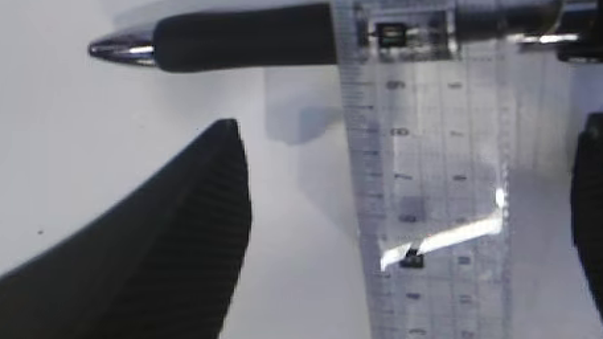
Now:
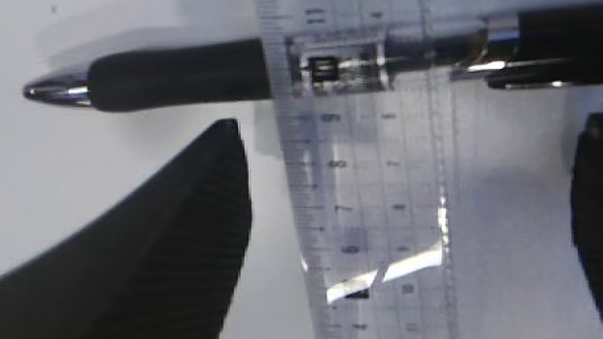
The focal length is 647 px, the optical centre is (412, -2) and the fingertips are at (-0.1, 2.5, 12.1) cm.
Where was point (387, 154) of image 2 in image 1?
[450, 123]
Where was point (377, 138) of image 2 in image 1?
[442, 107]
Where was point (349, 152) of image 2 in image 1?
[412, 121]
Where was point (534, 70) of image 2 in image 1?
out of view
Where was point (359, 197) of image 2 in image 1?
[419, 166]
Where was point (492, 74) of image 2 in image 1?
[564, 47]
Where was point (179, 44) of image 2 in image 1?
[243, 6]
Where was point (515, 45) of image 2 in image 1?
[591, 17]
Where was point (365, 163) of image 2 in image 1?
[428, 132]
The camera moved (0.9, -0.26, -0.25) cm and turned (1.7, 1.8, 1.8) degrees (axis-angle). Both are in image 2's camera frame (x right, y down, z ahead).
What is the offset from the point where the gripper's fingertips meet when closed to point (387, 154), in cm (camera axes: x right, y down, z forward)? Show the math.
Same point in image 1: (450, 123)
Lens distortion: small
Without the rotation = (450, 123) rotated by (-1.7, -1.8, -1.8) degrees = (434, 142)
Shift in x = 434 − 387 = 47 px
Pixels from centre = 434 − 412 = 22 px
Depth = (focal length × move right − pixels from centre × move ahead) / shift = (647 × 0.9 − 22 × (-0.25)) / 47 = (582.3 − (-5.5)) / 47 = 587.8 / 47 = 12.5 cm
Right of the camera = (x − centre x) × depth / focal length = (387 − 412) × 12.5 / 647 = -0.5 cm
Down from the camera = (y − centre y) × depth / focal length = (154 − (-2)) × 12.5 / 647 = 3.0 cm
From the fingertips = (right, down, depth) − fingertips = (-0.5, 3.0, 12.5) − (-0.1, 2.5, 12.1) = (-0.4, 0.5, 0.4) cm
If I closed now, would that point be between the fingertips? yes
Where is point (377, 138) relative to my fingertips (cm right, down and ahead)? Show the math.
Same point in image 1: (442, 107)
Lens distortion: small
Without the rotation = (442, 107) rotated by (-1.7, -1.8, -1.8) degrees = (425, 126)
Shift in x = 425 − 377 = 48 px
Pixels from centre = 425 − 412 = 13 px
Depth = (focal length × move right − pixels from centre × move ahead) / shift = (647 × 0.9 − 13 × (-0.25)) / 48 = (582.3 − (-3.25)) / 48 = 585.55 / 48 = 12.2 cm
Right of the camera = (x − centre x) × depth / focal length = (377 − 412) × 12.2 / 647 = -0.7 cm
Down from the camera = (y − centre y) × depth / focal length = (138 − (-2)) × 12.2 / 647 = 2.6 cm
From the fingertips = (right, down, depth) − fingertips = (-0.7, 2.6, 12.2) − (-0.1, 2.5, 12.1) = (-0.6, 0.1, 0.1) cm
If I closed now, would that point be between the fingertips? yes
